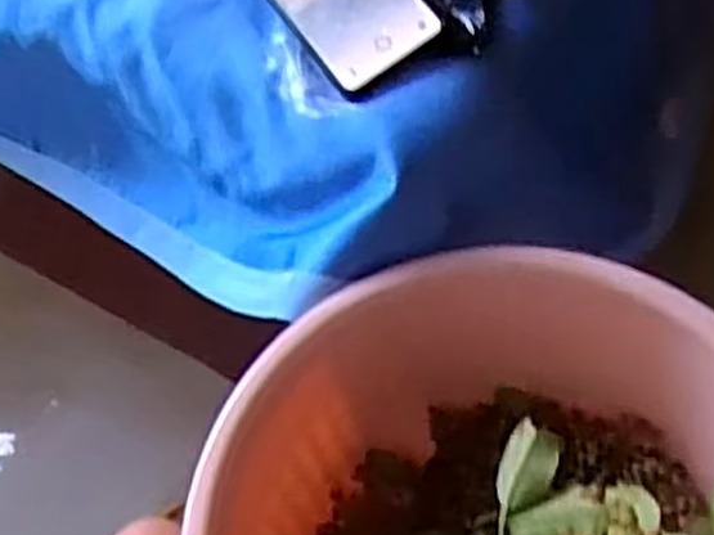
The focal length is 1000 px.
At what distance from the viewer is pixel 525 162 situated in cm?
65.0

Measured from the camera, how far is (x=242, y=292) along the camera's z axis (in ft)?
2.099

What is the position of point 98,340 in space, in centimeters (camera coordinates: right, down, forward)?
(-55.7, 15.6, 216.8)

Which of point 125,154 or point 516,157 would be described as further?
point 125,154

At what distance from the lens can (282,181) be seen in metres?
0.622

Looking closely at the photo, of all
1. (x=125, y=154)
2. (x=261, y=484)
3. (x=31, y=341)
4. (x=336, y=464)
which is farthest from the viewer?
(x=31, y=341)

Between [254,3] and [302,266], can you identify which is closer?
[302,266]

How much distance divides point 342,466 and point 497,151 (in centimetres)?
22.1

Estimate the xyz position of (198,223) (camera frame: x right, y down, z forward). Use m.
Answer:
(-0.114, -0.032, 0.719)

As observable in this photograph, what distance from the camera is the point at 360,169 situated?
0.586 m

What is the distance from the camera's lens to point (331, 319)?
57.4cm

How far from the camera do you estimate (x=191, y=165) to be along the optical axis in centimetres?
68.7

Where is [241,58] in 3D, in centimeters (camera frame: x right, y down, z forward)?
(-7.3, -13.2, 62.9)

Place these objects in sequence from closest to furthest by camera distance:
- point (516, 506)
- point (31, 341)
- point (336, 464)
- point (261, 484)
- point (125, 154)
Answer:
point (516, 506)
point (261, 484)
point (336, 464)
point (125, 154)
point (31, 341)

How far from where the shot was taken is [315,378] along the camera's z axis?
58.3 centimetres

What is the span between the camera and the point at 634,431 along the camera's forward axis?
618 millimetres

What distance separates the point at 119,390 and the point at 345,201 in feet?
5.685

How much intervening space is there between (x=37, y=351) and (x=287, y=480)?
1.634 meters

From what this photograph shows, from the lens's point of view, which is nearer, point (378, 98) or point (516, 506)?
point (516, 506)

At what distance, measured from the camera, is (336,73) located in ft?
1.959

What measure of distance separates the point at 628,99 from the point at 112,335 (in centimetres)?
162.9

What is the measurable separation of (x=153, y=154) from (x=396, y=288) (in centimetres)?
23.3

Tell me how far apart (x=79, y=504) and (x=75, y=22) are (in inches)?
66.61
